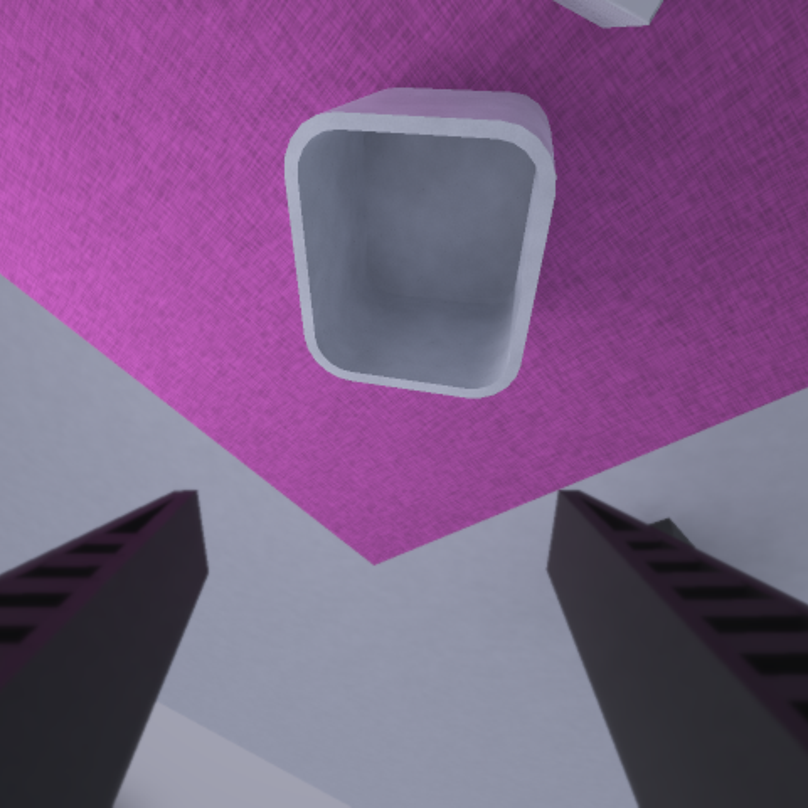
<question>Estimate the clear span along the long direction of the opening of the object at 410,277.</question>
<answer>12.1 cm</answer>
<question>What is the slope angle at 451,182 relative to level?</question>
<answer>0 degrees</answer>
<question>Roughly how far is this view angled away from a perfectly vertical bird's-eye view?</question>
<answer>40 degrees</answer>
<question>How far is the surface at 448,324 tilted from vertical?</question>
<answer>0 degrees</answer>
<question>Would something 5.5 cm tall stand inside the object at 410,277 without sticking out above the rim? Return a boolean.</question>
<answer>true</answer>
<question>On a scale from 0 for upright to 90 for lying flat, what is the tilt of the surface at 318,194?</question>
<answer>0 degrees</answer>
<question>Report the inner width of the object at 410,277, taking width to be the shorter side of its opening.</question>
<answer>10.5 cm</answer>
